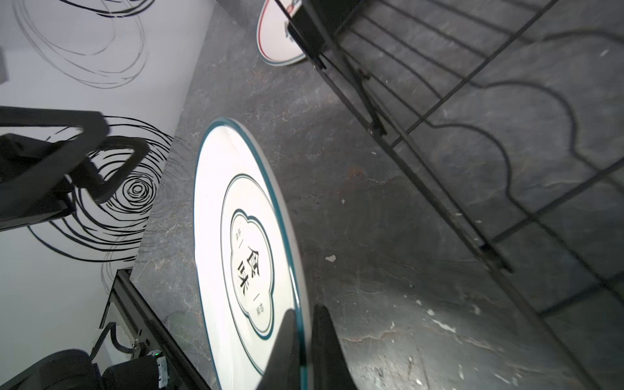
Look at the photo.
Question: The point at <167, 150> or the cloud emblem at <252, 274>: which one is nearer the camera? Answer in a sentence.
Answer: Between the point at <167, 150> and the cloud emblem at <252, 274>, the one more in the foreground is the cloud emblem at <252, 274>.

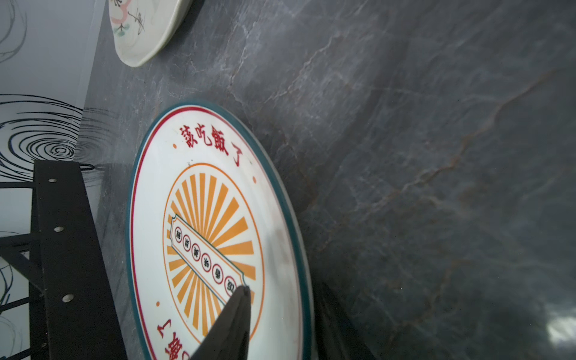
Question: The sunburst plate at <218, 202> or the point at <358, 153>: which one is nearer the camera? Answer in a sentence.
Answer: Between the sunburst plate at <218, 202> and the point at <358, 153>, the one more in the foreground is the point at <358, 153>.

